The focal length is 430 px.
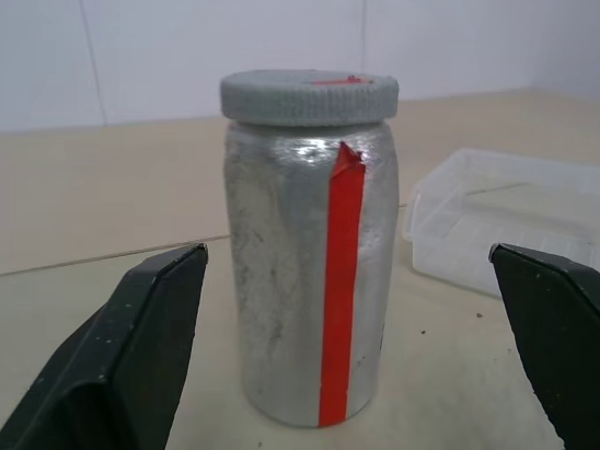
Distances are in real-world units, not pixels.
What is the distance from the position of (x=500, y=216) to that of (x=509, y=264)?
8.74 inches

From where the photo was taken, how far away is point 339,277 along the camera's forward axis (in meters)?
0.121

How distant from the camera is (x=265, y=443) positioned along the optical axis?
0.469 ft

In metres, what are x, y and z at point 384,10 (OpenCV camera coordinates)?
(0.124, -0.314, 0.630)

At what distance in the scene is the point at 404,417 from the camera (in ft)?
0.494

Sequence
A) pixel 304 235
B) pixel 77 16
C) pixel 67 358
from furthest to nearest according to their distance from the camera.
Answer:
pixel 77 16
pixel 304 235
pixel 67 358

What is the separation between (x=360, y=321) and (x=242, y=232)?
0.045 meters

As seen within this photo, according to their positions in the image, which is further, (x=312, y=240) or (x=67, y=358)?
(x=312, y=240)

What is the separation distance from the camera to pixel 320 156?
0.349 ft

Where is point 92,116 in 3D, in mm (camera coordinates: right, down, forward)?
(-259, -136, 544)

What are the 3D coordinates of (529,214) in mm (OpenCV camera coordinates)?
(161, -8, 298)

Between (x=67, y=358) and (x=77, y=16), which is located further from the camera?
(x=77, y=16)

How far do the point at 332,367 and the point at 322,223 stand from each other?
0.172 ft

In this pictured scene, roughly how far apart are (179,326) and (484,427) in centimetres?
11.9

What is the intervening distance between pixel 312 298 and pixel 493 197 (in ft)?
0.801

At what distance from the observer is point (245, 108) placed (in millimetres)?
108

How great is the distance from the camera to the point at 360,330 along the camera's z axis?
0.134 m

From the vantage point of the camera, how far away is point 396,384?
16.4cm

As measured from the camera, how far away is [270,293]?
127 millimetres

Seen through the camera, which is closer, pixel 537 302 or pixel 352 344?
pixel 537 302

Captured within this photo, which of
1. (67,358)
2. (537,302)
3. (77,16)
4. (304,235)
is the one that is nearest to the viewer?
(67,358)

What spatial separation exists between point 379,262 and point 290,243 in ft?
0.093

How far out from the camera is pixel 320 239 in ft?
0.377
